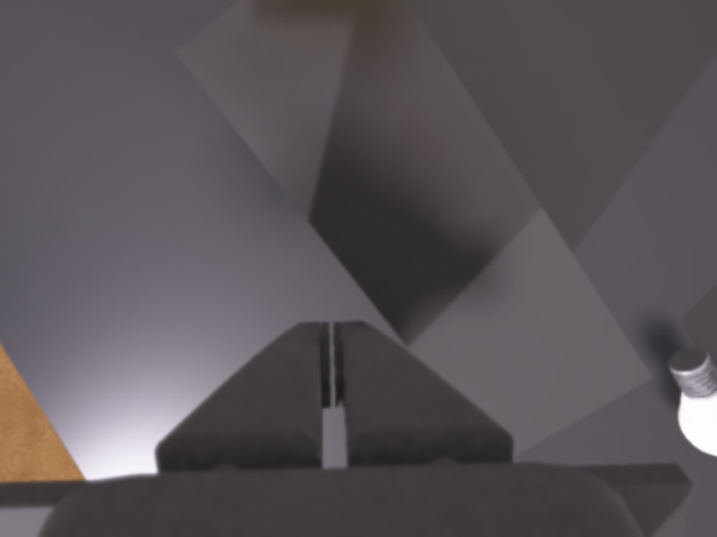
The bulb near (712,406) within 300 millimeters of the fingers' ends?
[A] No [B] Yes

B

